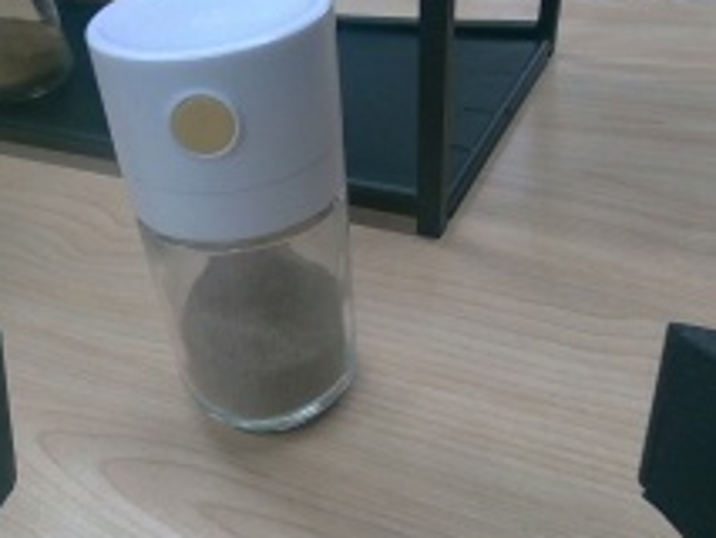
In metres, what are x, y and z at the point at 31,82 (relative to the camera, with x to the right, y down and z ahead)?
(-0.205, -0.118, 0.444)

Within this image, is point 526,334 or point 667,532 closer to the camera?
point 667,532

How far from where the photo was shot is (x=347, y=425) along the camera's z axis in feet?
0.791

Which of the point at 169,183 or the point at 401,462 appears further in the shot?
the point at 401,462

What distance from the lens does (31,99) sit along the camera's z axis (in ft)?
1.479

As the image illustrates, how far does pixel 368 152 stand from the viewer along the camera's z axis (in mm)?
368

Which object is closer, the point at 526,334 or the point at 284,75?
the point at 284,75

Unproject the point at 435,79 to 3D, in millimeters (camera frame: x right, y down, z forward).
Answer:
(27, -69, 276)

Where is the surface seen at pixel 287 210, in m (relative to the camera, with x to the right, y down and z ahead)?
(-0.018, -0.015, 0.183)

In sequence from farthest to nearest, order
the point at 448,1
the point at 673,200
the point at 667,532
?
the point at 673,200 > the point at 448,1 > the point at 667,532

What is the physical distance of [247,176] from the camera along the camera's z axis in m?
0.173

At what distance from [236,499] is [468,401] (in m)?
0.083

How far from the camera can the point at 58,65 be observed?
17.85 inches

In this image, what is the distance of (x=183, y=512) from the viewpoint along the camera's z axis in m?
0.215

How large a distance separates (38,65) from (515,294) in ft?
1.079

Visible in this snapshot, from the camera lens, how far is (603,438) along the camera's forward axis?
0.768ft

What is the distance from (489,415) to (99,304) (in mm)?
165

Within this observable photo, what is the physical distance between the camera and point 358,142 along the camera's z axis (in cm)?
37.8

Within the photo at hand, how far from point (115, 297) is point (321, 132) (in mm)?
160

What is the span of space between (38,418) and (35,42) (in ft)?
0.924

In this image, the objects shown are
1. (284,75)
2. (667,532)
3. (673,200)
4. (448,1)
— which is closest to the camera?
(284,75)

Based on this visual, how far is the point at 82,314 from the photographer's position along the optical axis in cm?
29.3

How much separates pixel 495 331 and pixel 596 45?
0.278 m
